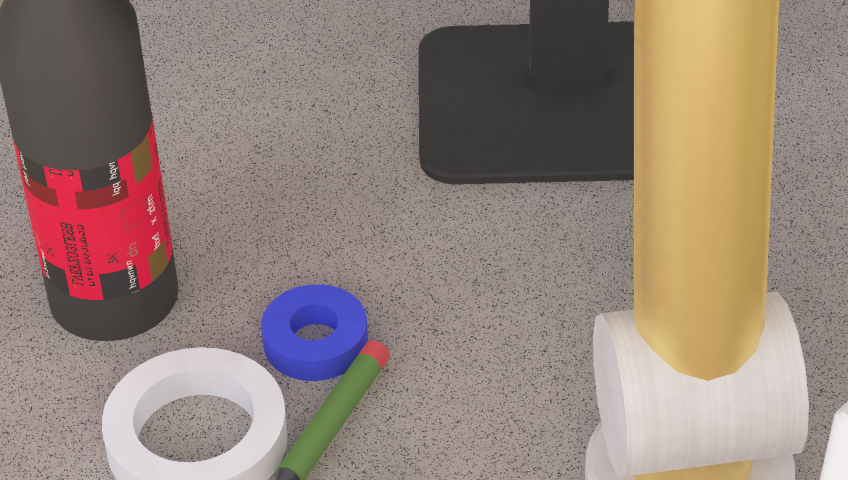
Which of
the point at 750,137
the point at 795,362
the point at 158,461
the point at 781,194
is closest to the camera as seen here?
the point at 750,137

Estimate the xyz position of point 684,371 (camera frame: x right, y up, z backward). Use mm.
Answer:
(145, -73, -1190)

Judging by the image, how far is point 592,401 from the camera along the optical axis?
1369mm

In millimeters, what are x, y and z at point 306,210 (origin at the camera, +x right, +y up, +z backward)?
(-83, 21, -1502)

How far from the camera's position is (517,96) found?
1568mm

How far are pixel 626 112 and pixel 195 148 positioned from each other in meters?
0.315

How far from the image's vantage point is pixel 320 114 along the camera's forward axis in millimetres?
1575

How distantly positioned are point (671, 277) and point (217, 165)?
0.479 meters

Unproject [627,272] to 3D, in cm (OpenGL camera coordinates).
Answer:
(13.8, -2.2, -145.1)

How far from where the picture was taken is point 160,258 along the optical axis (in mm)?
1398

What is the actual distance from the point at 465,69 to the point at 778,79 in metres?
0.233

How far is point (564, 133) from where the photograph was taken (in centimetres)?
153.8

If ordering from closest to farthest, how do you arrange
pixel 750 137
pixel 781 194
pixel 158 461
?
pixel 750 137, pixel 158 461, pixel 781 194

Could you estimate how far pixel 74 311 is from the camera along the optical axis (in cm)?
140.4

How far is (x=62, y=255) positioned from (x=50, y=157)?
0.286 feet

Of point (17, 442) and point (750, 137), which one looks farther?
point (17, 442)

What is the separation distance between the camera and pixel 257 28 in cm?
164.8

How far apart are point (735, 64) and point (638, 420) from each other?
0.726 ft

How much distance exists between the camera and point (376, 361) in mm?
1378

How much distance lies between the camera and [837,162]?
1523mm

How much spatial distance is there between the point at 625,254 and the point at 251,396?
0.287 metres

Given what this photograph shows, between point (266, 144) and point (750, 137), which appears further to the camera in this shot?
point (266, 144)
